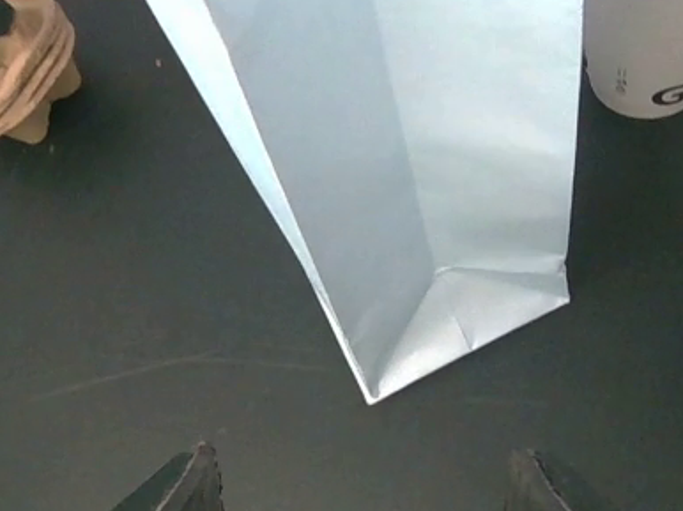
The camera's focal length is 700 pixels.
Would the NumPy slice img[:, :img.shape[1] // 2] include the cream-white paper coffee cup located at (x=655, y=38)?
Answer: No.
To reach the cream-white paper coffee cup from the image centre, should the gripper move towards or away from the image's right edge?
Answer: Towards.
